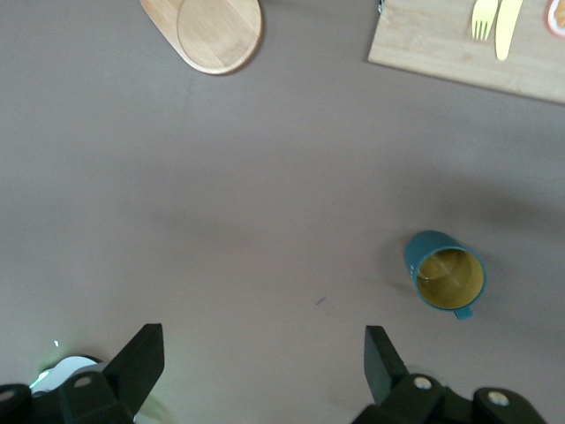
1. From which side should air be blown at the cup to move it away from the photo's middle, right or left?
left
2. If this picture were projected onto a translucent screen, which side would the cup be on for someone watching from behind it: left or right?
left
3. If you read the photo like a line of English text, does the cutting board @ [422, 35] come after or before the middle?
after
